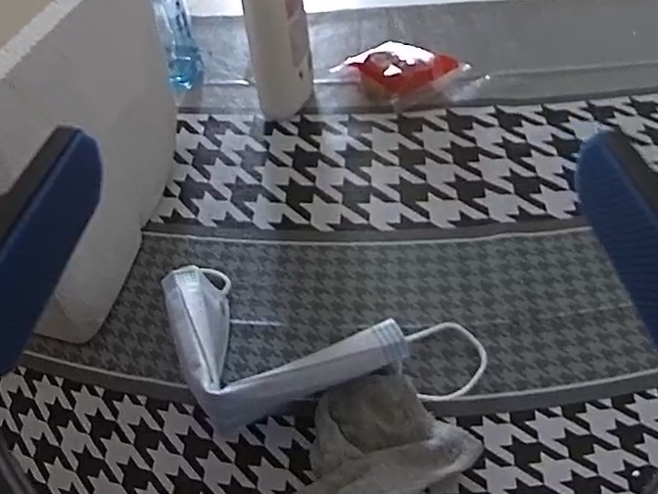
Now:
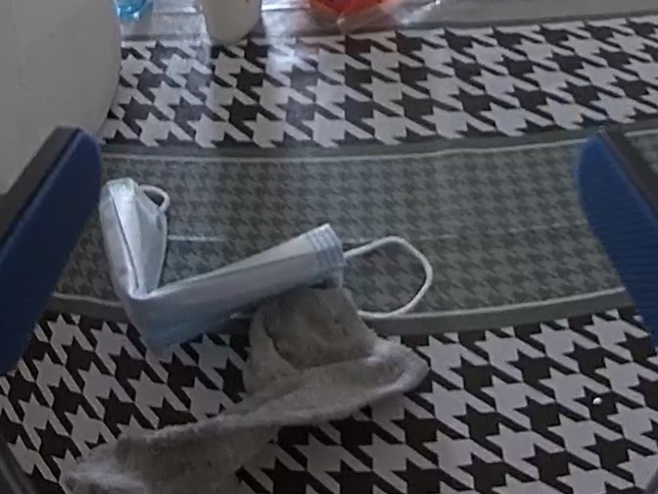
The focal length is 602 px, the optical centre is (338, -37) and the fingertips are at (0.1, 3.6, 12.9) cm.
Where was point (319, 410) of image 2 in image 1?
out of view
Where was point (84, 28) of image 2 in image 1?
[144, 116]
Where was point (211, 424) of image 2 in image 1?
out of view
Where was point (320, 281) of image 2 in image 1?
[381, 369]
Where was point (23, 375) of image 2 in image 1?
[90, 452]
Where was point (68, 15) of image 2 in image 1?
[128, 104]
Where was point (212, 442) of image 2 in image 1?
out of view
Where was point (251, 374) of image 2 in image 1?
[318, 456]
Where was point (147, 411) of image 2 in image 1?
[216, 487]
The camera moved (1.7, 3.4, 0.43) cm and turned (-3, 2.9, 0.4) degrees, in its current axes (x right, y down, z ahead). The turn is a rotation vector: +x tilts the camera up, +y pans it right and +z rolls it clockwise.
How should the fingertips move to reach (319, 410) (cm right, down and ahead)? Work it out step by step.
Match in image 1: out of view, so can't triangulate
Estimated depth ~ 15.2 cm
Right of the camera ~ -0.6 cm
Down from the camera ~ 14.1 cm
From the fingertips = (right, down, depth) - fingertips = (-0.6, 14.1, 15.2) - (0.1, 3.6, 12.9) = (-0.7, 10.5, 2.3) cm
Would the fingertips close on that exact spot? no
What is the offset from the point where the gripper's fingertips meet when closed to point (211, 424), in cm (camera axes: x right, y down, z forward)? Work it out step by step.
Match in image 1: out of view, so can't triangulate
Estimated depth ~ 13.3 cm
Right of the camera ~ -3.7 cm
Down from the camera ~ 13.3 cm
From the fingertips = (right, down, depth) - fingertips = (-3.7, 13.3, 13.3) - (0.1, 3.6, 12.9) = (-3.8, 9.7, 0.4) cm
Would the fingertips close on that exact spot? no
